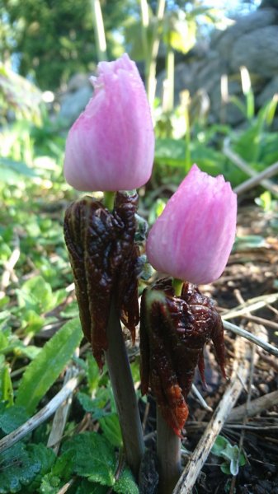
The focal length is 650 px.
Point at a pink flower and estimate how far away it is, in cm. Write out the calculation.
Pixel: (112, 132)
Edges: (101, 188), (127, 55)
Size in the image = sqrt((127 - 101)**2 + (188 - 55)**2) = 136 px
Real size ~ 4.1 cm
Distance from the camera = focal length * real size / size in the image = 650 * 4.1 / 136 = 19.6 cm
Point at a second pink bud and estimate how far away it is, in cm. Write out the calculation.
Pixel: (195, 230)
Edges: (177, 277), (214, 177)
Size in the image = sqrt((214 - 177)**2 + (277 - 177)**2) = 107 px
Real size ~ 3.3 cm
Distance from the camera = focal length * real size / size in the image = 650 * 3.3 / 107 = 20.0 cm
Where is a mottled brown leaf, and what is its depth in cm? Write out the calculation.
Pixel: (104, 265)
Edges: (99, 201), (102, 365)
Size in the image = sqrt((102 - 99)**2 + (365 - 201)**2) = 164 px
Real size ~ 5.2 cm
Distance from the camera = focal length * real size / size in the image = 650 * 5.2 / 164 = 20.6 cm
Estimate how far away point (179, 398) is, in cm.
21.7
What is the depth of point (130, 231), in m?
0.207
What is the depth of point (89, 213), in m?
0.203
